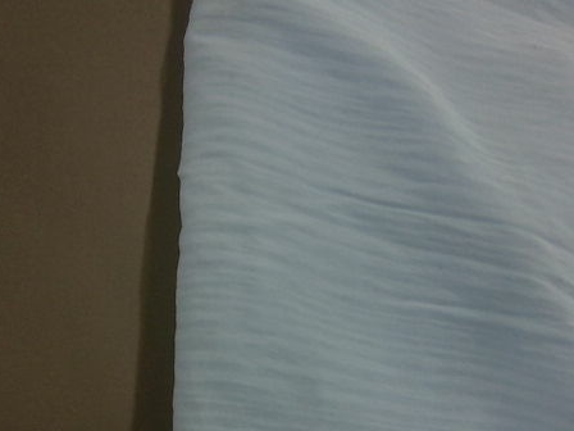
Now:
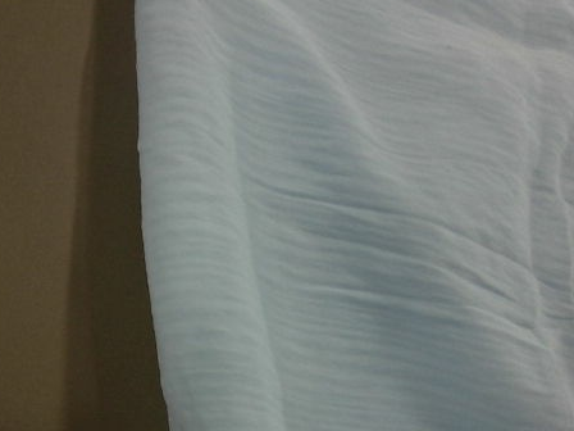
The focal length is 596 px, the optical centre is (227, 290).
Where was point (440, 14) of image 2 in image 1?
[524, 12]
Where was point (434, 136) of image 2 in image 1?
[525, 140]
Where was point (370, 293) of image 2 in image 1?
[465, 309]
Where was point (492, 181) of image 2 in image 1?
out of view
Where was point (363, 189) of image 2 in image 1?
[454, 197]
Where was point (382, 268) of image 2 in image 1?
[477, 282]
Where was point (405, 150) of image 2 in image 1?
[496, 156]
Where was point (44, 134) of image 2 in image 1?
[121, 143]
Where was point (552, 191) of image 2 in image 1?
out of view
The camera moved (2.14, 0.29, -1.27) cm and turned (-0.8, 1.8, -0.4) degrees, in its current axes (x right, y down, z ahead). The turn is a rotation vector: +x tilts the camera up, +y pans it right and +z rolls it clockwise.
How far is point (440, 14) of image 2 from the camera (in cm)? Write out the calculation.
Match in image 1: (524, 12)
Lens distortion: small
Corrected for the turn = (524, 12) rotated by (0.8, -1.8, 0.4) degrees = (505, 8)
Disparity in x = 505 − 440 = 65 px
Pixels from centre = 505 − 227 = 278 px
Depth = (focal length × move right − pixels from centre × move ahead) ÷ disparity = (596 × 2.14 − 278 × (-1.27)) ÷ 65 = (1275.44 − (-353.06)) ÷ 65 = 1628.5 ÷ 65 = 25.1 cm
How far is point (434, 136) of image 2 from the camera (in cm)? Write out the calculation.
Match in image 1: (525, 140)
Lens distortion: small
Corrected for the turn = (525, 140) rotated by (0.8, -1.8, 0.4) degrees = (504, 135)
Disparity in x = 504 − 434 = 70 px
Pixels from centre = 504 − 227 = 277 px
Depth = (focal length × move right − pixels from centre × move ahead) ÷ disparity = (596 × 2.14 − 277 × (-1.27)) ÷ 70 = (1275.44 − (-351.79)) ÷ 70 = 1627.23 ÷ 70 = 23.2 cm
